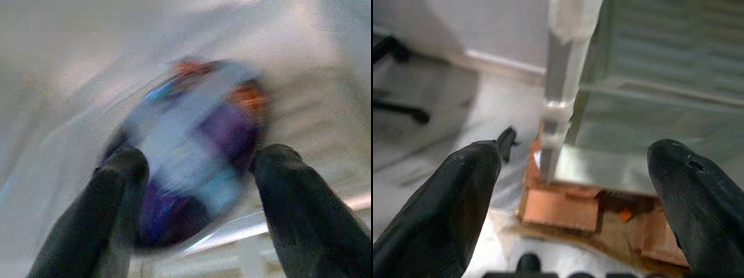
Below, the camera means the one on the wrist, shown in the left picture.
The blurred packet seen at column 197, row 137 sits 15.8 centimetres from the camera.
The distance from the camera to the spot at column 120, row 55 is 31.9 centimetres.
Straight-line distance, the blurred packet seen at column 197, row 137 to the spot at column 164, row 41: 18.1 centimetres.
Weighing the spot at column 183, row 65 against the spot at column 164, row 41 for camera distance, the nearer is the spot at column 183, row 65.
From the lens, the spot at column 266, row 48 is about 29.0 centimetres away.
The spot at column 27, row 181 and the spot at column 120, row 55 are 18.8 centimetres apart.
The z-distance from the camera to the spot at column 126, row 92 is 33.2 centimetres.
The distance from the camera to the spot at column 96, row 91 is 34.8 centimetres.
